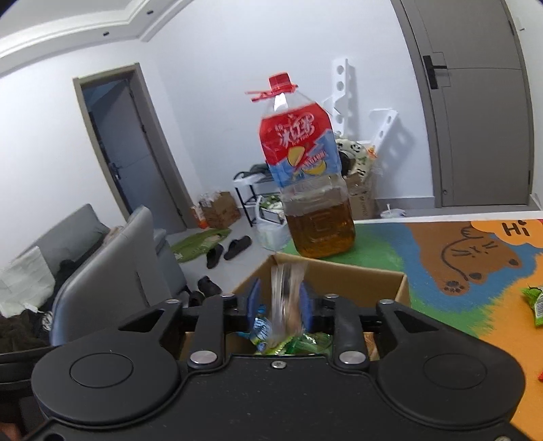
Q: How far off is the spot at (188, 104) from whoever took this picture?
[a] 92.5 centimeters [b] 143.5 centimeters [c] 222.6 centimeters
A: [c]
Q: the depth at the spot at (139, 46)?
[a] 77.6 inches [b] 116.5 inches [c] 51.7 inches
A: [a]
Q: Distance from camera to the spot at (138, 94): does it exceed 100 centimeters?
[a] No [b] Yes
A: [b]
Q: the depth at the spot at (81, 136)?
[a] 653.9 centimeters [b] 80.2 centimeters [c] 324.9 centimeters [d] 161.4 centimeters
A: [d]
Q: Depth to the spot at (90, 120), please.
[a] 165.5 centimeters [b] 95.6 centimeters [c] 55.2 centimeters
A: [a]
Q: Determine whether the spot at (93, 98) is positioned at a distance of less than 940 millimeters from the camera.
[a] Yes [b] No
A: [b]
